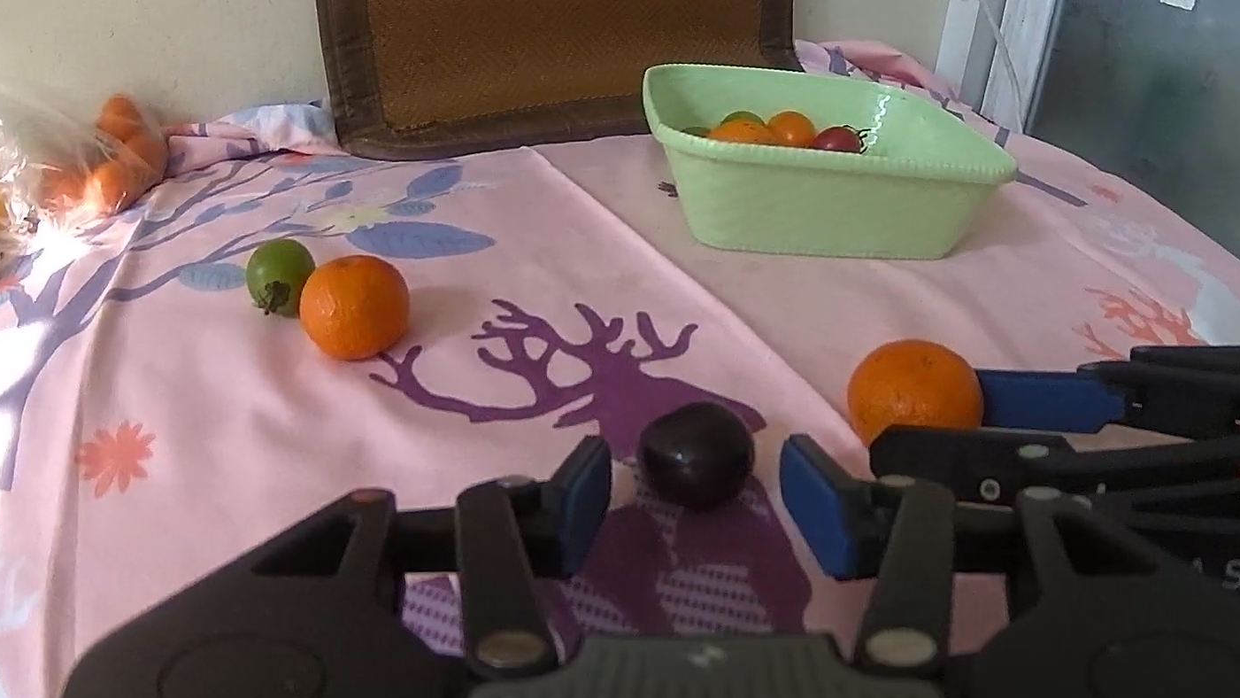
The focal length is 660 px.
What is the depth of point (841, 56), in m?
0.589
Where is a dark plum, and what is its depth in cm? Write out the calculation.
Position in the image: (697, 454)
Endpoints: (647, 483), (750, 432)
Apparent span = √((750 - 647)² + (483 - 432)²) = 115 px
Actual span ≈ 2.8 cm
Depth = focal length × actual span / apparent span = 660 × 2.8 / 115 = 16.1 cm
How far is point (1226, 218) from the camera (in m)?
0.477
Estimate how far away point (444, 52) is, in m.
0.419
